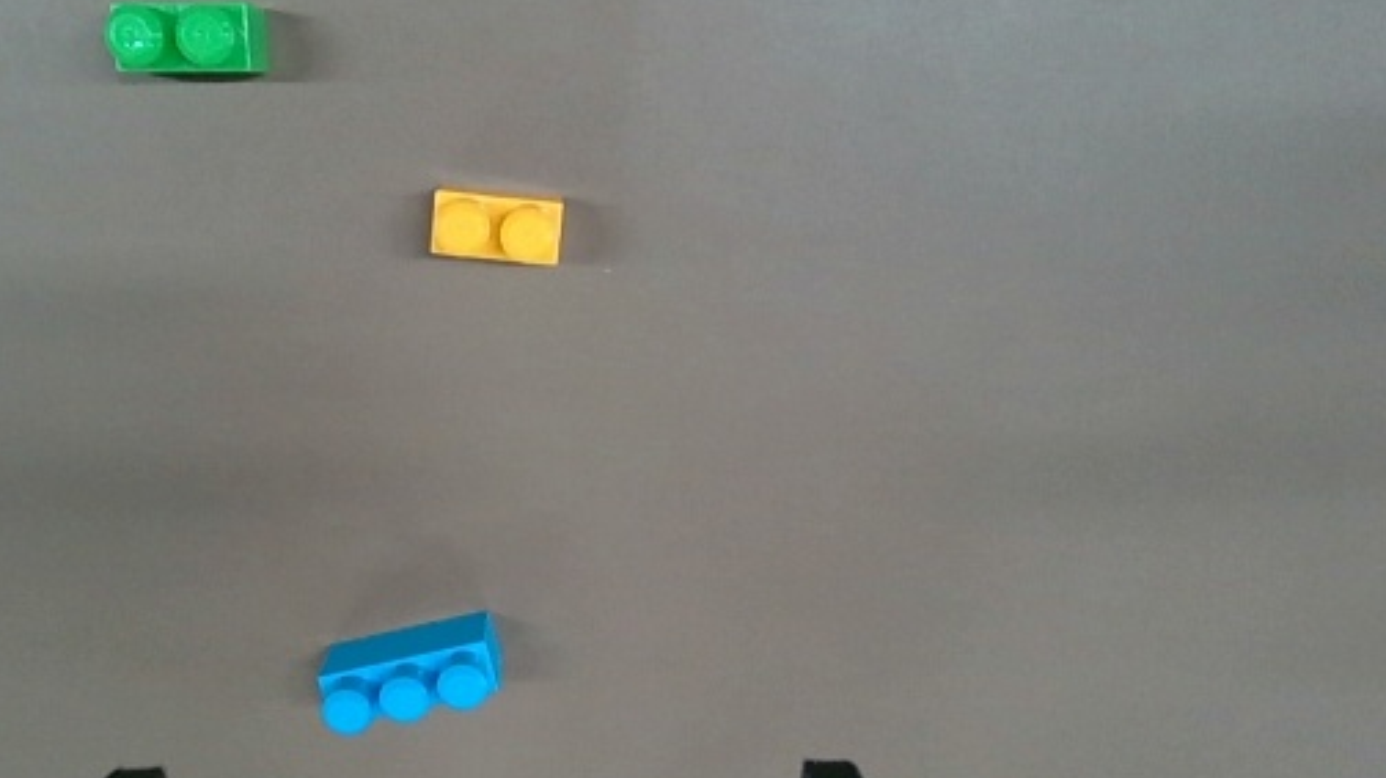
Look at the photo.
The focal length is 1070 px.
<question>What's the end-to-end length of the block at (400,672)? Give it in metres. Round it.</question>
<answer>0.10 metres</answer>
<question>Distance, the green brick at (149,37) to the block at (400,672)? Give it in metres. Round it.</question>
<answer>0.34 metres</answer>
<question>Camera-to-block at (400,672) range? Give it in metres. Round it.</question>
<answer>0.57 metres</answer>
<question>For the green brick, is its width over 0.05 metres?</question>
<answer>no</answer>
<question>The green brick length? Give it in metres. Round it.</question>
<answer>0.07 metres</answer>
